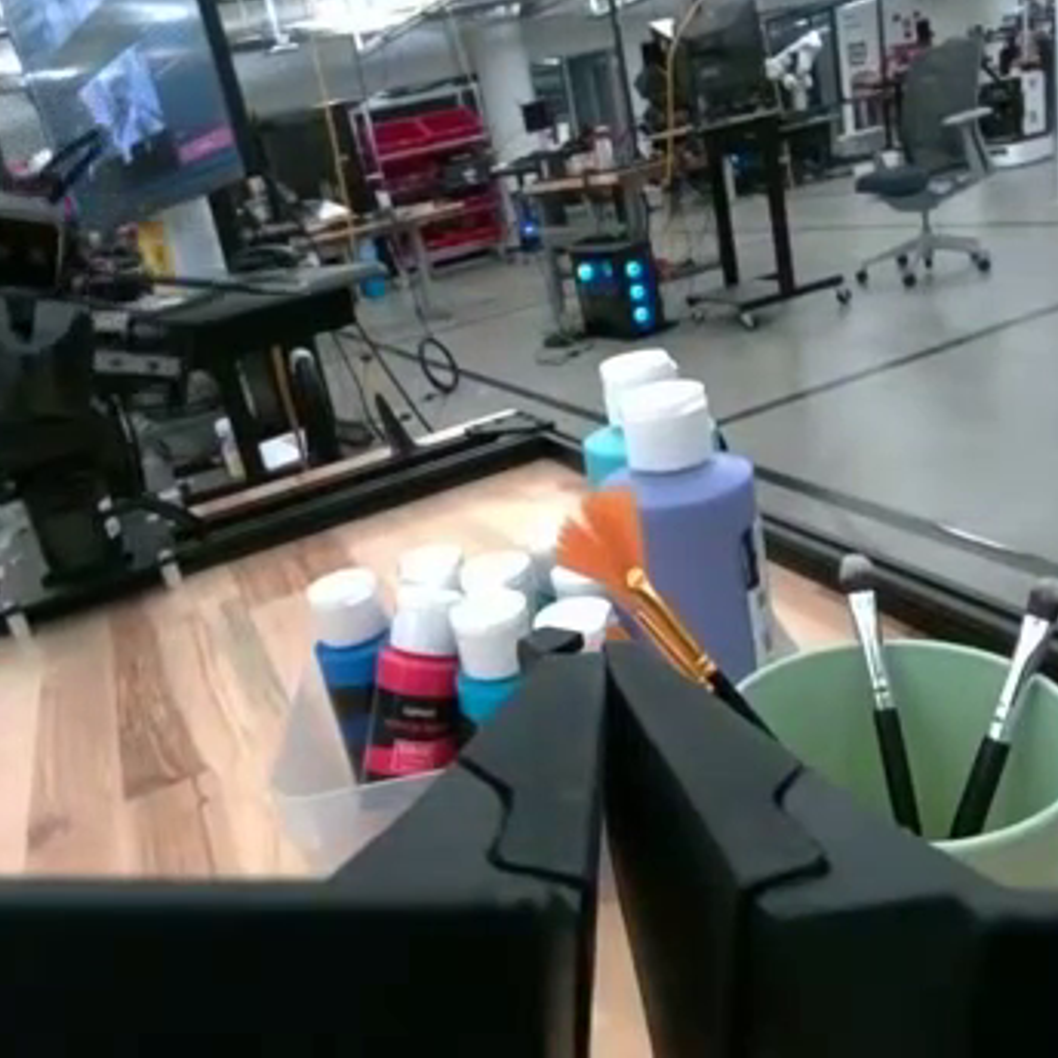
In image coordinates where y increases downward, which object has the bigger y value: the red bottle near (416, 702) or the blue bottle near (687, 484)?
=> the red bottle
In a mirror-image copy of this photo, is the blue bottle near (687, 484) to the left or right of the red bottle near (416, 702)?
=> left
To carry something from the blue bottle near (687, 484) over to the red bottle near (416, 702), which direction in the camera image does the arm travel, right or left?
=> left
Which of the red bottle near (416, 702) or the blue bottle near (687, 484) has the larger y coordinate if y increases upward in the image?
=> the blue bottle
